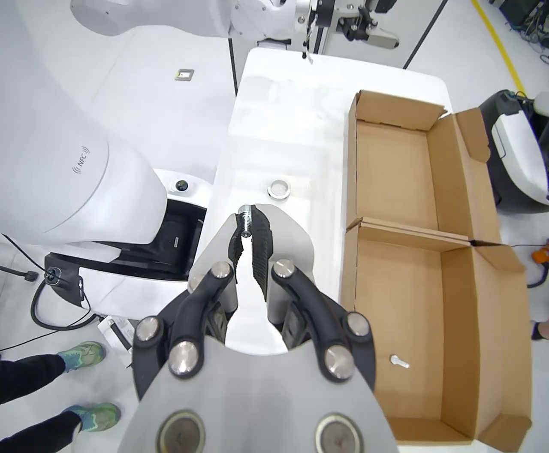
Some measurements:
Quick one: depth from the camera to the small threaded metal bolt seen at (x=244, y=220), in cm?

12.8

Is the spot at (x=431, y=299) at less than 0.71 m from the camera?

Yes.

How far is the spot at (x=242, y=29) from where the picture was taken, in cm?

35.8

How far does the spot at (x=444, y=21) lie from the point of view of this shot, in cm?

194.7

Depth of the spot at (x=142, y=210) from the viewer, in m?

0.383

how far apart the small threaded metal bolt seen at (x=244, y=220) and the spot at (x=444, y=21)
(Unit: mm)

3380

